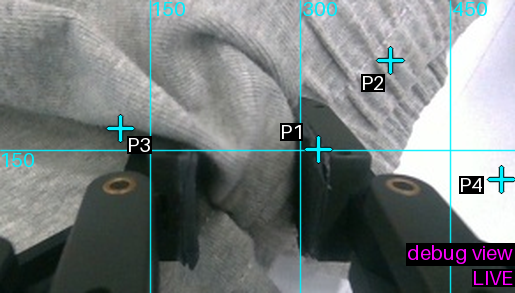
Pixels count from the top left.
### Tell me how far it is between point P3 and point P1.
50 millimeters

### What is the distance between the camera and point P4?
150 millimeters

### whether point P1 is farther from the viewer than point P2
No

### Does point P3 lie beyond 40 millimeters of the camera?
Yes

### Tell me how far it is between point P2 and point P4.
72 millimeters

